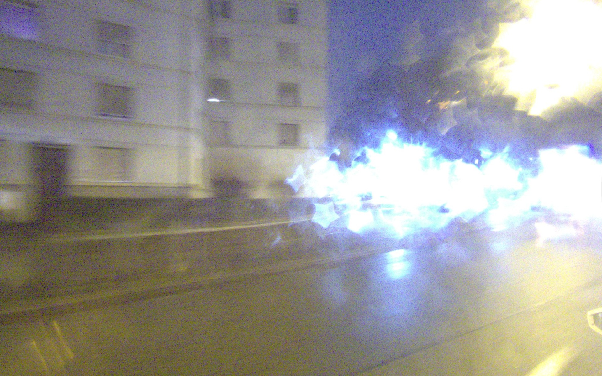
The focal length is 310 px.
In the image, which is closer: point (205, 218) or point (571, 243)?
point (571, 243)

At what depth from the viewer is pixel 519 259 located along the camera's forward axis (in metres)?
6.36

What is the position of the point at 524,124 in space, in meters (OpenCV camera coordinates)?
(23.84, -6.87, 33.32)

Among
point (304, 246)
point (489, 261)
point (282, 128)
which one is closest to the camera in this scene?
point (489, 261)

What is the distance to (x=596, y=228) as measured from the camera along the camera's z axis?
1120 cm

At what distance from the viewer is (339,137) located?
44387 mm

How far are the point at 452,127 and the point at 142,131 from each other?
2842 cm

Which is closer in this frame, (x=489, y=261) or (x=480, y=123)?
(x=489, y=261)

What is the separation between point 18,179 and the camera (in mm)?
13555

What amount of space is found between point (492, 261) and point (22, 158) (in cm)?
1808

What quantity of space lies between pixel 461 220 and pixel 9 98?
20.6 meters

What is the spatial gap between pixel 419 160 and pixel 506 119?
24.8m

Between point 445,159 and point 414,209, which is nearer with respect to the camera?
point 414,209

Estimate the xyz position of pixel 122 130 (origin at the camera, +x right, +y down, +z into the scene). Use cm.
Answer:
(-912, -288, 1558)

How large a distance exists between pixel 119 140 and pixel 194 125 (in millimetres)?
4407

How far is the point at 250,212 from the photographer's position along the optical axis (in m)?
12.9

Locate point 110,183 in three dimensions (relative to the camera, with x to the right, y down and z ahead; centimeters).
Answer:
(-950, -33, 1521)

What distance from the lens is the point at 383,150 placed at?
43.3 m

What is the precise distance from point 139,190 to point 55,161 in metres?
3.68

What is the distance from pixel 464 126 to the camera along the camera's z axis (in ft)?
96.7

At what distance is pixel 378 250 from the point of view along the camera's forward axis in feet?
26.0

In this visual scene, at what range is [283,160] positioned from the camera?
23.3 m

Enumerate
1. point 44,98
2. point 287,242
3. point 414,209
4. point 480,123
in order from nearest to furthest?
point 287,242, point 414,209, point 44,98, point 480,123
